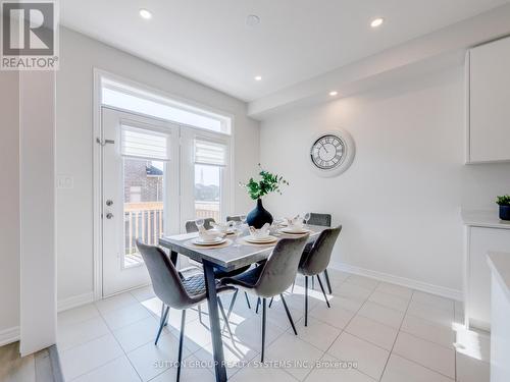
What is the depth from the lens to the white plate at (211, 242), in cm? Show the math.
Edges: (191, 242), (226, 242)
True size parallel to the image plane ≈ 27.8 cm
Size in pixels = 226 - 191 = 35 px
Focal length ≈ 220 px
Distance from the camera = focal length * true size / size in pixels = 220 * 27.8 / 35 = 174.7 cm
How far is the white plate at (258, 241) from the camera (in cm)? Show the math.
Edges: (243, 240), (277, 239)
True size parallel to the image plane ≈ 28.1 cm
Size in pixels = sqrt((277 - 243)^2 + (240 - 239)^2) = 34 px
Distance from the camera = focal length * true size / size in pixels = 220 * 28.1 / 34 = 181.8 cm
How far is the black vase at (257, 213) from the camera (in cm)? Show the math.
Edges: (256, 199), (272, 223)
True size parallel to the image plane ≈ 28.1 cm
Size in pixels = sqrt((272 - 256)^2 + (223 - 199)^2) = 29 px
Distance from the camera = focal length * true size / size in pixels = 220 * 28.1 / 29 = 213.2 cm
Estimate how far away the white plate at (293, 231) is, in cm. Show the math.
Edges: (280, 230), (310, 231)
True size parallel to the image plane ≈ 29.6 cm
Size in pixels = sqrt((310 - 280)^2 + (231 - 230)^2) = 30 px
Distance from the camera = focal length * true size / size in pixels = 220 * 29.6 / 30 = 217.1 cm
